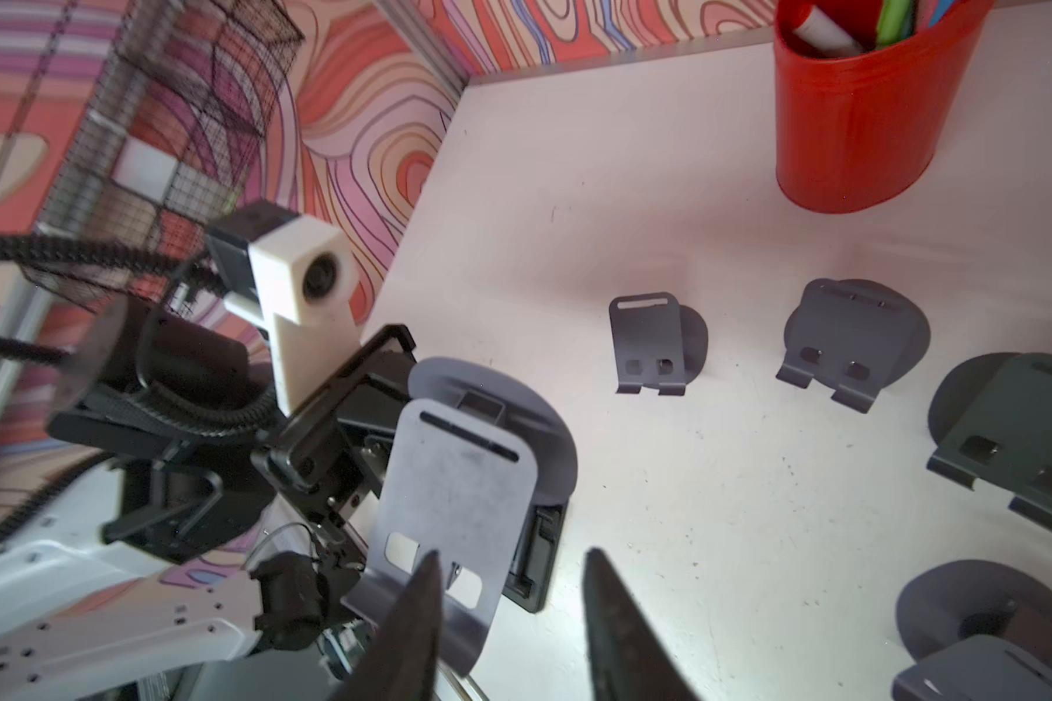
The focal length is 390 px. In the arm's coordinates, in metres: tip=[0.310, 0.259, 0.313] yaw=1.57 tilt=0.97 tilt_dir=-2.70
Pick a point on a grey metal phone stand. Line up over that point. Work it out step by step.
Grey metal phone stand: pixel (857, 332)
Going straight down, the gripper lands at: (709, 535)
Gap right in the image ≈ 0.121 m
Gap up in the image ≈ 0.120 m
Image right, in the arm's axes = (cos(yaw), sin(yaw)) = (cos(1.57), sin(1.57)) = (0.001, 1.000)
Image up, in the arm's axes = (-sin(yaw), cos(yaw)) = (-1.000, 0.001)
Move = gap right × image right + gap up × image up = 0.121 × (0.001, 1.000) + 0.120 × (-1.000, 0.001) = (-0.120, 0.121) m
Target = tip + move = (0.310, 0.259) + (-0.120, 0.121) = (0.190, 0.380) m
Distance to move = √((-0.120)² + 0.121²) = 0.170 m
Already lined up (within 0.02 m)? 0.170 ≥ 0.02, so no
